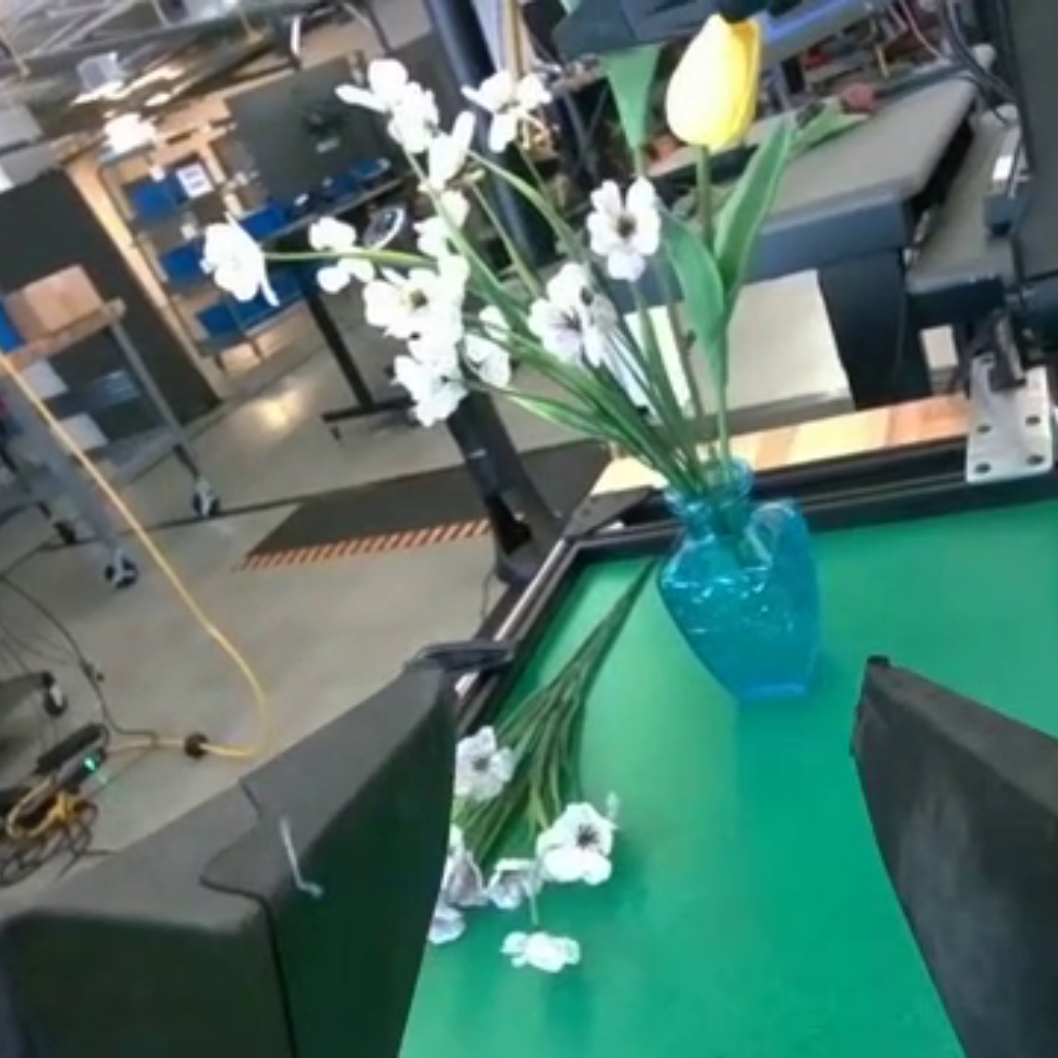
Q1. Would a gripper starting at the left edge of the image have more or less risk of hitting the blue vase than one at the right edge?
A1. less

Q2. With x increasing rightward, is the step dx from the blue vase to the image centre positive?
A2. no

